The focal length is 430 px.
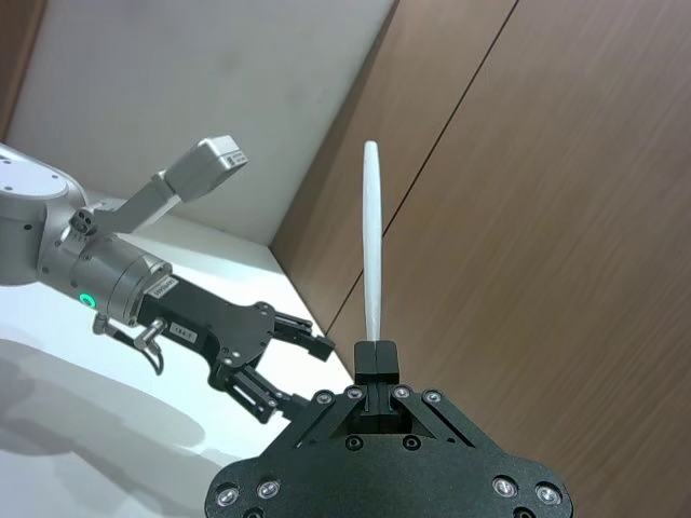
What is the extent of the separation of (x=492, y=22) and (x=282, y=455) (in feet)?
2.145

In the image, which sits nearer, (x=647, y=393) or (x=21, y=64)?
(x=647, y=393)

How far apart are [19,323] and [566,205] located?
0.576 metres

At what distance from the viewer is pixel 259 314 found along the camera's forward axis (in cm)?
36.2

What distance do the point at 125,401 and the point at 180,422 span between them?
5.5 centimetres

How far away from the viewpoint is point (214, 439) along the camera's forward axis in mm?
416

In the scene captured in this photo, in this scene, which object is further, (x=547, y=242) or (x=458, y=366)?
(x=458, y=366)

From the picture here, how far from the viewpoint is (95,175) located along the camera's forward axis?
80.0cm

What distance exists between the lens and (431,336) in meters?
0.566

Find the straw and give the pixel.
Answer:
(373,239)

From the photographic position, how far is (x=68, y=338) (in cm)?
43.5

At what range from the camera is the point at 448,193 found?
59.3cm

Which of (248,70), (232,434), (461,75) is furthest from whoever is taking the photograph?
(248,70)

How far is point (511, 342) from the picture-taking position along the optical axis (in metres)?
0.470

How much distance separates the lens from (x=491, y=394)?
1.563 ft

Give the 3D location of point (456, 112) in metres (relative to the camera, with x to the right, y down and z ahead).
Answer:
(0.158, -0.213, 0.615)

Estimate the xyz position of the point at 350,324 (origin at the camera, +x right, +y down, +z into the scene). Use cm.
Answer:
(0.5, 10.9, 70.3)

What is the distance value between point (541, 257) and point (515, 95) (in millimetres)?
219
